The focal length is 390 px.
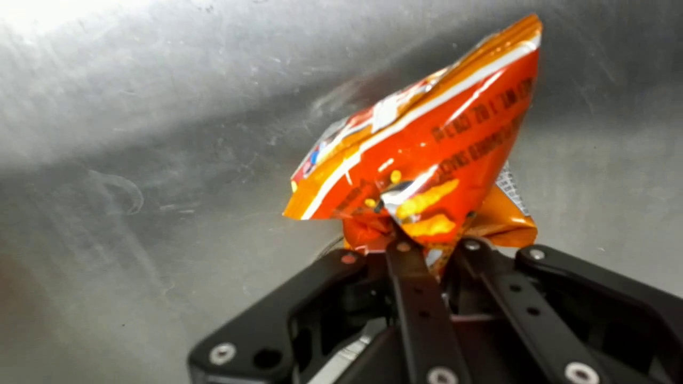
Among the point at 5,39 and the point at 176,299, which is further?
the point at 176,299

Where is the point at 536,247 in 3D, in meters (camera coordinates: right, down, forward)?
(0.060, 0.019, 0.122)

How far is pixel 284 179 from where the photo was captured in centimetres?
20.0

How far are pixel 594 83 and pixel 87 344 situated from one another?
32.3 centimetres

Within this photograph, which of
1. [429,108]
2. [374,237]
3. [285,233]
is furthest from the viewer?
[285,233]

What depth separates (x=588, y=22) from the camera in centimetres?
16.1

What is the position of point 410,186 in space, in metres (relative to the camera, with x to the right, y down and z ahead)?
(0.021, 0.000, 0.124)

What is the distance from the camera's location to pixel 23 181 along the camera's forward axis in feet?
0.647

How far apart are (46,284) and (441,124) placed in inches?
9.59

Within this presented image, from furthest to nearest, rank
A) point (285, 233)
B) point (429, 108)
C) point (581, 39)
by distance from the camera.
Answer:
point (285, 233)
point (581, 39)
point (429, 108)

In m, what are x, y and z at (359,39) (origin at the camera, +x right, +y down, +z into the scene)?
(0.006, -0.064, 0.167)

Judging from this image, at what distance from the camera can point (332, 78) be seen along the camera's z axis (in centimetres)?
17.5

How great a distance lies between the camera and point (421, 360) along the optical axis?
0.241ft

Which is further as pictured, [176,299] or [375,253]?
[176,299]

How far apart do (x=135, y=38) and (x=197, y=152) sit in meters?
0.056

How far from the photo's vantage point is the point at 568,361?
0.238 ft

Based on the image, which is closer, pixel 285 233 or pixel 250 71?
pixel 250 71

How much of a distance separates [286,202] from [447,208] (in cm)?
10.5

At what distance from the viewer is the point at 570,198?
0.662 feet

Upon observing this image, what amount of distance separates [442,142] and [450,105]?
0.011 metres

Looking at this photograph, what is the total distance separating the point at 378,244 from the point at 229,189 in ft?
0.324

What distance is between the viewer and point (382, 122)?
0.409 ft

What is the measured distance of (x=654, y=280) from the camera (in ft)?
0.732
